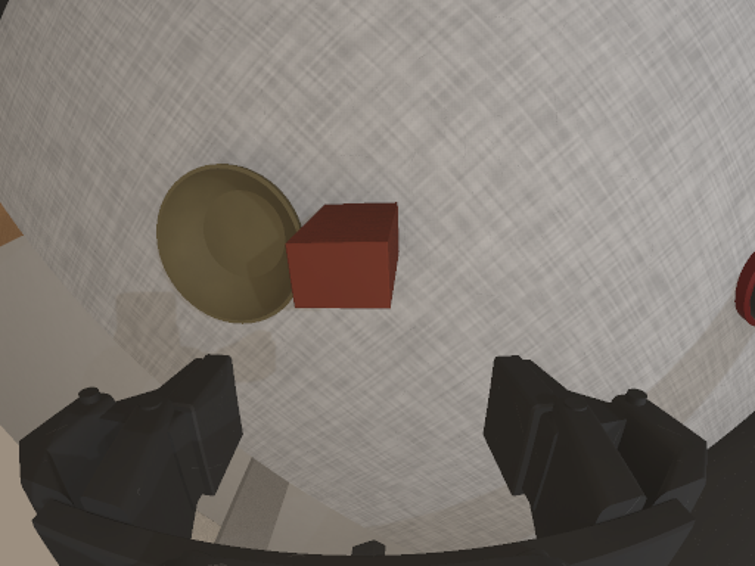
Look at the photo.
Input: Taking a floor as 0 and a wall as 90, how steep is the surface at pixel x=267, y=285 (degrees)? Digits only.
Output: 44
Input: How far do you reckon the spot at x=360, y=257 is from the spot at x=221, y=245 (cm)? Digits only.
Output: 16.4
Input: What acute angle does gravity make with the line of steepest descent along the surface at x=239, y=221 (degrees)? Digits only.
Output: 90
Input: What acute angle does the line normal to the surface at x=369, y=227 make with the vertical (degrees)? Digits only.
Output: 90
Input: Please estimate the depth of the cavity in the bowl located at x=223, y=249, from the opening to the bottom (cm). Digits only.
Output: 3.4
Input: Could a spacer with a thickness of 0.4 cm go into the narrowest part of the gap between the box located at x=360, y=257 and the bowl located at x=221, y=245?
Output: Yes
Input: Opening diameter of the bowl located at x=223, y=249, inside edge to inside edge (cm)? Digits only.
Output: 12.2
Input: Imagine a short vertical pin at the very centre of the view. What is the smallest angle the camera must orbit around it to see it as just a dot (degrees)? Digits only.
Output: 25
